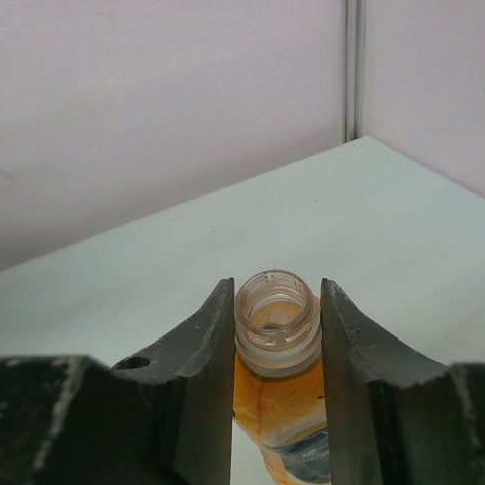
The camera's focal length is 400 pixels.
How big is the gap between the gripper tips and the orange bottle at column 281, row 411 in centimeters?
4.6 centimeters
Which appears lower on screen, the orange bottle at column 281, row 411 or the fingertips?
the orange bottle at column 281, row 411
